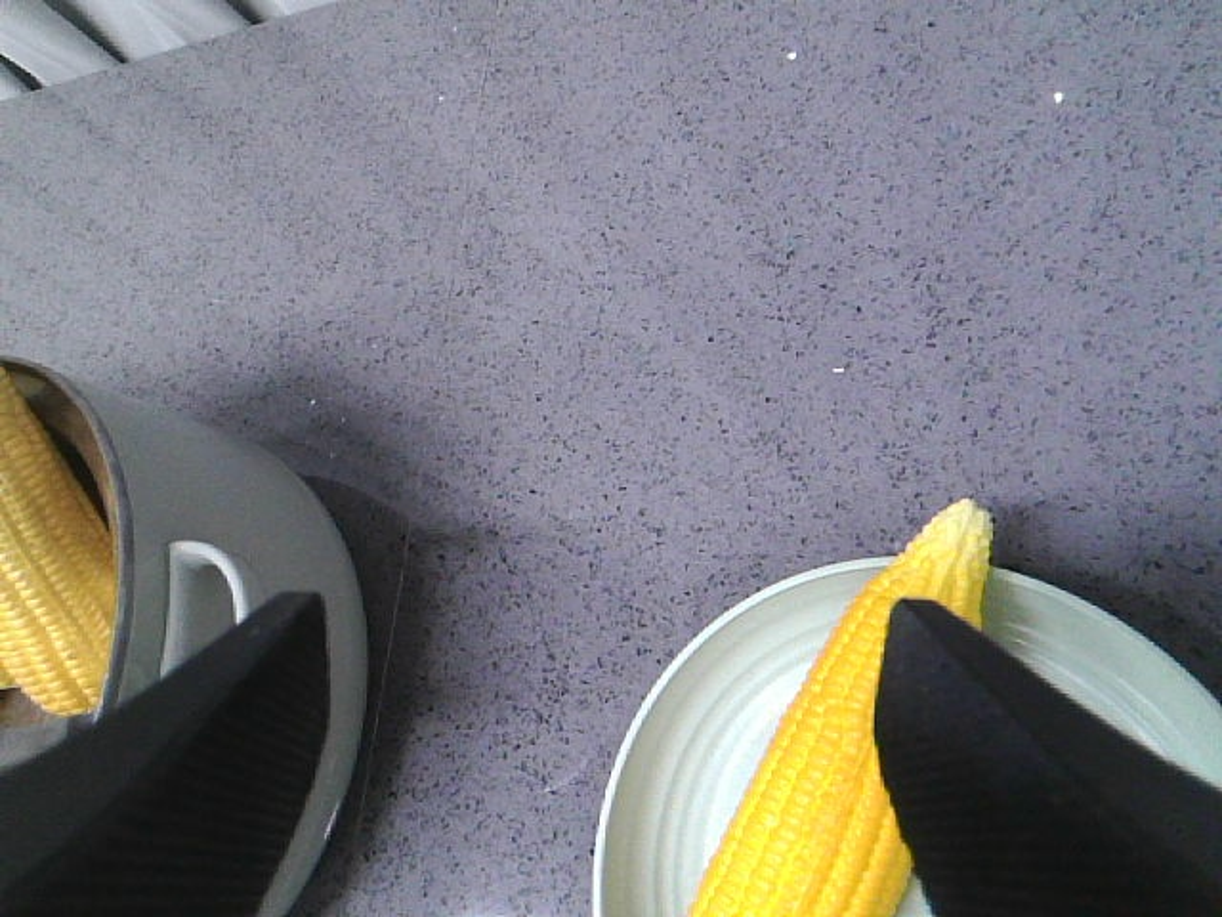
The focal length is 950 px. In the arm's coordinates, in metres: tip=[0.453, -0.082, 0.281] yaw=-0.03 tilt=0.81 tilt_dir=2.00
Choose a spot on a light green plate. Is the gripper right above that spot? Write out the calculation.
Light green plate: pixel (701, 726)
Where the gripper would land: (852, 728)
Offset right in the image ~ -0.057 m
Offset up in the image ~ 0.002 m
Image right, in the arm's axes = (cos(yaw), sin(yaw)) = (cos(-0.03), sin(-0.03)) = (1.000, -0.030)
Image up, in the arm's axes = (-sin(yaw), cos(yaw)) = (0.030, 1.000)
Move = offset right * image right + offset up * image up = -0.057 * (1.000, -0.030) + 0.002 * (0.030, 1.000) = (-0.057, 0.004) m
Target = tip + move = (0.453, -0.082) + (-0.057, 0.004) = (0.396, -0.078) m
Length of the move = sqrt((-0.057)**2 + 0.004**2) = 0.057 m
Lined up (within 0.02 m)? 0.057 >= 0.02, so no
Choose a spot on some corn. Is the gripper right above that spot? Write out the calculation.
Corn: pixel (812, 849)
Where the gripper would land: (852, 728)
Offset right in the image ~ -0.013 m
Offset up in the image ~ -0.031 m
Image right, in the arm's axes = (cos(yaw), sin(yaw)) = (cos(-0.03), sin(-0.03)) = (1.000, -0.030)
Image up, in the arm's axes = (-sin(yaw), cos(yaw)) = (0.030, 1.000)
Move = offset right * image right + offset up * image up = -0.013 * (1.000, -0.030) + (-0.031) * (0.030, 1.000) = (-0.014, -0.031) m
Target = tip + move = (0.453, -0.082) + (-0.014, -0.031) = (0.439, -0.113) m
Length of the move = sqrt((-0.014)**2 + (-0.031)**2) = 0.034 m
Lined up (within 0.02 m)? 0.034 >= 0.02, so no
